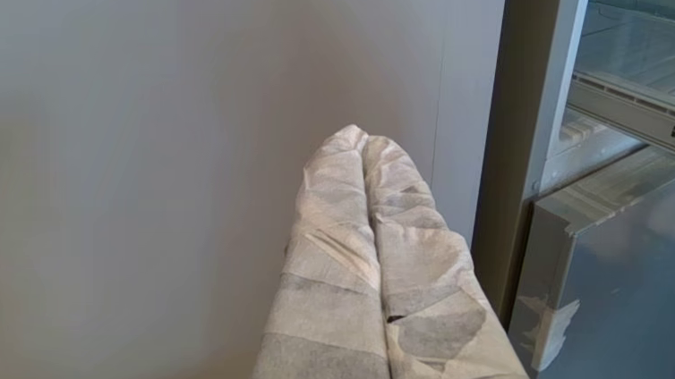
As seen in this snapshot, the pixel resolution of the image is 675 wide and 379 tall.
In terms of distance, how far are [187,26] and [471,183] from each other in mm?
323

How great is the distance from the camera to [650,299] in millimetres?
908

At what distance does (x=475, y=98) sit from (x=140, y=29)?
11.56 inches

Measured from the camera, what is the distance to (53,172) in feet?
1.16

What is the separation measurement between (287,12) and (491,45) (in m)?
0.19

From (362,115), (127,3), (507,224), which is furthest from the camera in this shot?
(507,224)

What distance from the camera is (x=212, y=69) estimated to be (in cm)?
37.8

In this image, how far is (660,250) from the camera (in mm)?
829

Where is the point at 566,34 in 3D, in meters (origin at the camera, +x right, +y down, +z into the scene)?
(0.233, -0.158, 0.616)

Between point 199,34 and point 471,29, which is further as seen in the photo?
point 471,29

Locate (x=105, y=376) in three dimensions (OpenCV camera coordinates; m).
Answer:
(-0.181, 0.146, 0.453)

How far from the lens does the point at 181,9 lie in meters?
0.35

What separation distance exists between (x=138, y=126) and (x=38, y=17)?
87 millimetres

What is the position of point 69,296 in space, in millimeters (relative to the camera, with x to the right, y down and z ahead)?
(-186, 74, 402)

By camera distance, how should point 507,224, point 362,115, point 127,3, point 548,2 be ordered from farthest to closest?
point 507,224
point 548,2
point 362,115
point 127,3

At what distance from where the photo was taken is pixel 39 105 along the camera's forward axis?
33.2 centimetres

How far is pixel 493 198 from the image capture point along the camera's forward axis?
2.453 ft

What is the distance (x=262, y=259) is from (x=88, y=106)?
0.19 metres

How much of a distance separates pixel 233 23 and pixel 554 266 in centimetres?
51.5

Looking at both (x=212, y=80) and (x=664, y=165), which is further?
(x=664, y=165)

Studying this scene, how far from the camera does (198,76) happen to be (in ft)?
1.23

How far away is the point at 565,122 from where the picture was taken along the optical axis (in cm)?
73.5

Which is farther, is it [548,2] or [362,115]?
[548,2]
